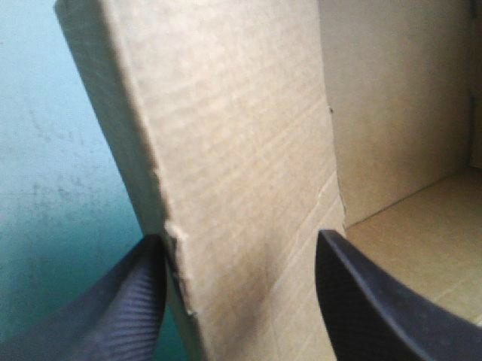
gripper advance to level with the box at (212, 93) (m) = 0.007
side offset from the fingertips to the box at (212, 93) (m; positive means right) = -0.009
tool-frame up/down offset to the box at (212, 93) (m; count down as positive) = -0.052
